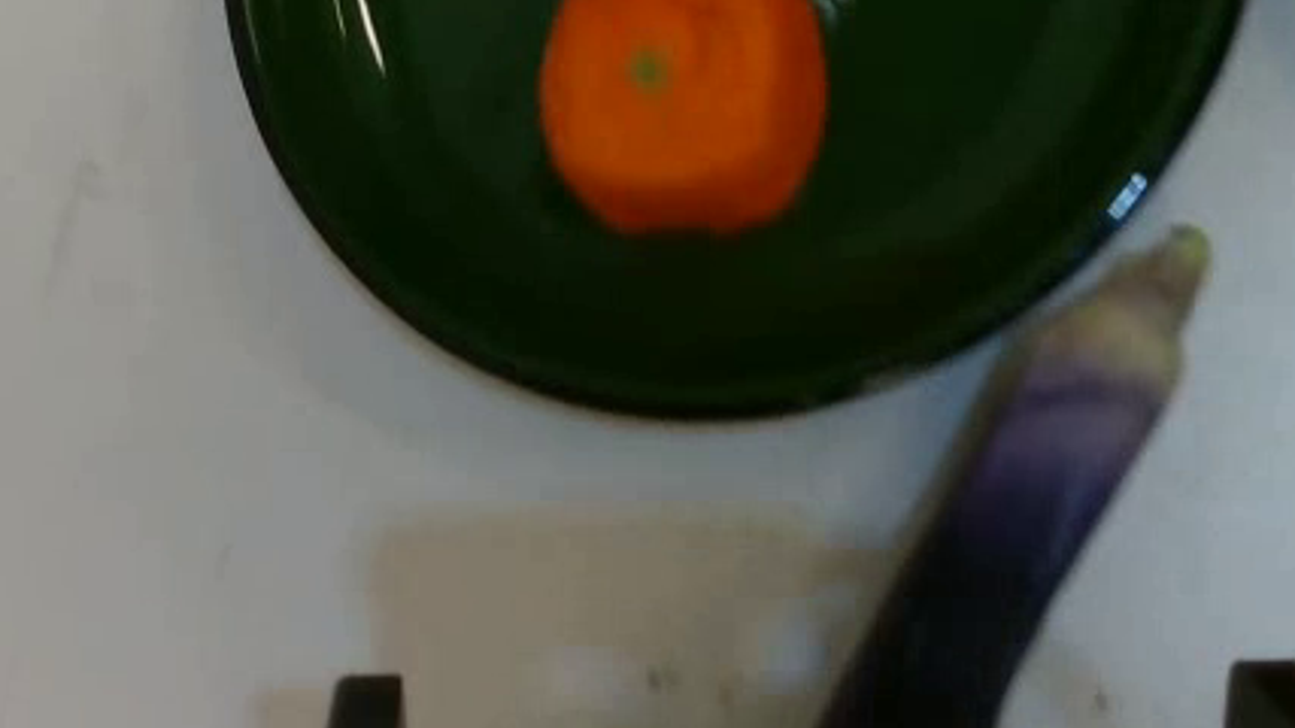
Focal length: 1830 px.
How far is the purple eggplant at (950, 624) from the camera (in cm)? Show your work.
Physical size ≈ 3.0 cm
Edges: (886, 596), (1025, 658)
Size in the image = √((1025 − 886)² + (658 − 596)²) = 152 px
Distance = focal length × physical size ÷ size in the image = 1830 × 3.0 ÷ 152 = 36.1 cm
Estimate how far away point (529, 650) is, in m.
0.434
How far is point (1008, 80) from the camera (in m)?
0.406
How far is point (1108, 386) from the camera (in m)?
0.373
